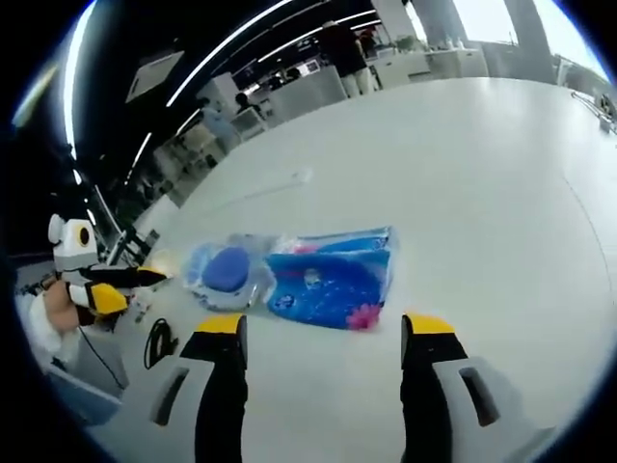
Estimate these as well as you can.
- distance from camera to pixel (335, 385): 5 in
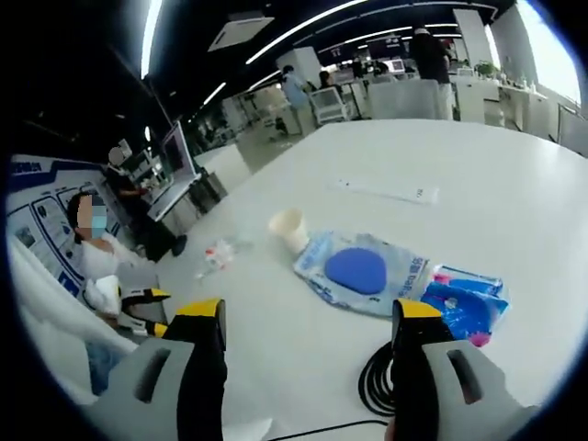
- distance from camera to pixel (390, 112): 38 in
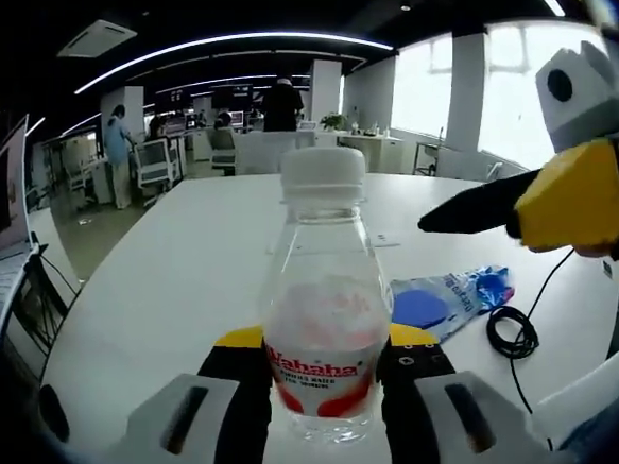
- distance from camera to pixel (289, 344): 3 in
